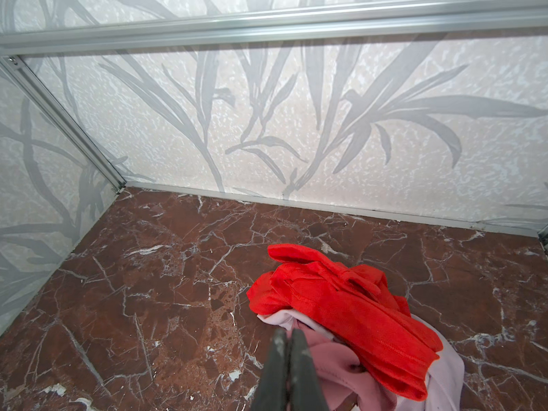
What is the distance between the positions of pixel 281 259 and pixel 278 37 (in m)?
0.335

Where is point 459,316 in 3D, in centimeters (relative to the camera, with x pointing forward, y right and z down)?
(40.4, 34.1, 19.0)

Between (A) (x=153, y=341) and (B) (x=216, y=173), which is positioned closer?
(A) (x=153, y=341)

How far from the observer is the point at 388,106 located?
0.406 metres

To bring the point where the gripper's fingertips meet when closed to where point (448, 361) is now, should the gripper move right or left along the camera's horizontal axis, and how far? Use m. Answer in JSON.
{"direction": "right", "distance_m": 0.263}

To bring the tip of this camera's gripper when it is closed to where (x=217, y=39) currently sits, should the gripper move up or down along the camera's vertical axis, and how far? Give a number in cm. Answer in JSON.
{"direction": "up", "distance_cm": 30.1}

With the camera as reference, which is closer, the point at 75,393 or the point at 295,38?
the point at 295,38

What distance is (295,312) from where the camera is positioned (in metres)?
0.373

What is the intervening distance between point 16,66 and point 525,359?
1144mm

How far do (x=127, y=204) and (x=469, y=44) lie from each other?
2.840 feet

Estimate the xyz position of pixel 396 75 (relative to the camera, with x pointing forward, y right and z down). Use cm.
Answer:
(36.8, 20.1, -19.8)

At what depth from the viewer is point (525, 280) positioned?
419 mm

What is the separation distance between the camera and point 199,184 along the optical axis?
2.423 ft

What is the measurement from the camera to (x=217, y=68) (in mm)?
449

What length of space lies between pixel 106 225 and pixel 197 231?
0.289m

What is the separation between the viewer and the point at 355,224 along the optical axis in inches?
21.95

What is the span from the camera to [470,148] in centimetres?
41.4

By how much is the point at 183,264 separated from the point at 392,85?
0.561 meters

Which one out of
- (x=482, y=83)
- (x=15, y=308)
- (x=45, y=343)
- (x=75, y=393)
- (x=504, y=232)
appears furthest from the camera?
(x=15, y=308)

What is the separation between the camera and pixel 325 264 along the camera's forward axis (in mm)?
367

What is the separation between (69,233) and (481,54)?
1.032 meters

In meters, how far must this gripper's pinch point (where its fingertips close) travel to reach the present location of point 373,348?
0.256

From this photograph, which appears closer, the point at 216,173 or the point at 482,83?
the point at 482,83

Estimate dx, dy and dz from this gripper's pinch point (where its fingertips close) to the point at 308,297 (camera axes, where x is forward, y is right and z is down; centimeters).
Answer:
(26.3, 5.0, 8.4)

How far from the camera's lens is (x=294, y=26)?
33.3 centimetres

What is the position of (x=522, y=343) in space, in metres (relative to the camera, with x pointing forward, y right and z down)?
(0.365, 0.419, 0.217)

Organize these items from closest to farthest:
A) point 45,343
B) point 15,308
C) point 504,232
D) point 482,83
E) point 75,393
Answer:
point 482,83 → point 75,393 → point 504,232 → point 45,343 → point 15,308
